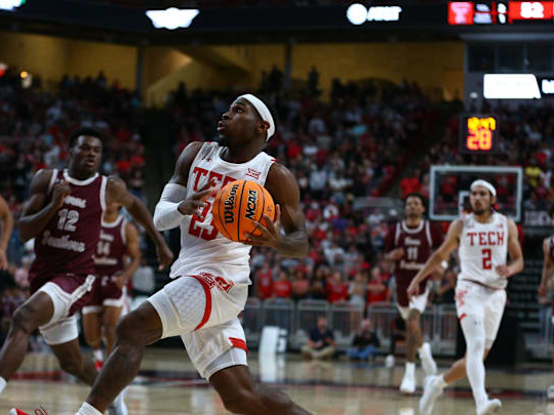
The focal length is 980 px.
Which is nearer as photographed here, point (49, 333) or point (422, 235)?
point (49, 333)

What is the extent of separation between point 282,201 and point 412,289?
4585 millimetres

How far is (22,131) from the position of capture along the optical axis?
27090 mm

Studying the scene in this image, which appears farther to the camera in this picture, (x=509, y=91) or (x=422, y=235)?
(x=509, y=91)

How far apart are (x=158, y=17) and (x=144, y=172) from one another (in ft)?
16.1

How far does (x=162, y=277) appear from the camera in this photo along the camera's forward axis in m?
22.7

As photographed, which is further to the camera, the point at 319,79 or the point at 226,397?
the point at 319,79

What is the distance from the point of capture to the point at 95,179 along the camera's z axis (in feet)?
25.1

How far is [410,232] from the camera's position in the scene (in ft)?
44.4

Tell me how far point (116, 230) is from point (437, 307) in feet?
27.9

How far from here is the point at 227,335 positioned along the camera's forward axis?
5.37 metres

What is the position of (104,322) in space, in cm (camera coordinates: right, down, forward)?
(-200, 133, 1131)

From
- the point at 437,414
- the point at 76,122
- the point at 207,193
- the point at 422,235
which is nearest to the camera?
the point at 207,193

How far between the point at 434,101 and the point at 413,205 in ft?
64.2

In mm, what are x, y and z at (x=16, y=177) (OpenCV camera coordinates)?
(-6395, -732, 23924)

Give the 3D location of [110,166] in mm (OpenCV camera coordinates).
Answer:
(-4416, -1087, 25851)

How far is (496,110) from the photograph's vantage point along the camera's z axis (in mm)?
27658

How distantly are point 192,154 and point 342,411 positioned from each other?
440 centimetres

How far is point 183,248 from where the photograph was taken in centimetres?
557

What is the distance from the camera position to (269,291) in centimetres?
2005

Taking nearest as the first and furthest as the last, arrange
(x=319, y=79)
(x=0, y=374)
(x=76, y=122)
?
1. (x=0, y=374)
2. (x=76, y=122)
3. (x=319, y=79)

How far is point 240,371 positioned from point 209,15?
83.7 ft

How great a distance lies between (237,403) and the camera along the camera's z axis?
5297mm
